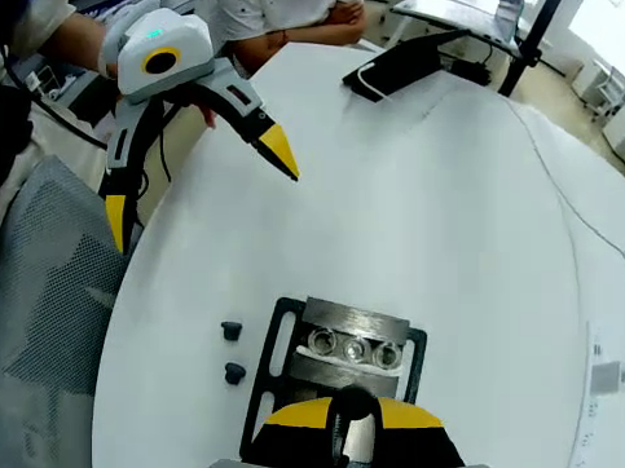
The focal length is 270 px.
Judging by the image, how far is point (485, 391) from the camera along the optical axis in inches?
7.44

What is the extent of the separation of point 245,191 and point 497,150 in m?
0.360

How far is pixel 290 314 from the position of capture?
9.01 inches

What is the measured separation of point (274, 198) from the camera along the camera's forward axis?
0.288m

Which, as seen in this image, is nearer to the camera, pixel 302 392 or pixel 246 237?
pixel 302 392

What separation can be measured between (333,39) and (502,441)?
944 mm

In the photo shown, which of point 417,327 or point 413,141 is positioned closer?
point 417,327

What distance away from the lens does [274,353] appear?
0.214 meters

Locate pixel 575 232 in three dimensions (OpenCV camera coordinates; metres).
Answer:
(0.387, -0.020, 0.270)

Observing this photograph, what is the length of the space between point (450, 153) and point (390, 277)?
0.669 ft

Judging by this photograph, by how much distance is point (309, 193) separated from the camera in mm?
290

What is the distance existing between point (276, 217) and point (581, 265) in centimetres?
41.5

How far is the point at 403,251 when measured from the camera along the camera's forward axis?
0.257 m

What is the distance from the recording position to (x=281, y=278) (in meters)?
0.247

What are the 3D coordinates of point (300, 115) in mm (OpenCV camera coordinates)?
(-20, -164, 354)

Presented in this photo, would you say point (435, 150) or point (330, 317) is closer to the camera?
point (330, 317)

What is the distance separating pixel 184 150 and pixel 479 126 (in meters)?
1.392

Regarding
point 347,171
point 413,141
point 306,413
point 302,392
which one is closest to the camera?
point 306,413

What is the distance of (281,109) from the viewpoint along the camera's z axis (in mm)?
363

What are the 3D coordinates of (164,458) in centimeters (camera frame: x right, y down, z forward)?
(-15.2, 20.1, 16.6)

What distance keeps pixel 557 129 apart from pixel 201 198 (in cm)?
68.3

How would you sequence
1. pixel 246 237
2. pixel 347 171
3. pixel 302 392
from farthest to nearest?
pixel 347 171 → pixel 246 237 → pixel 302 392

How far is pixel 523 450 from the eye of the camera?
0.150 metres
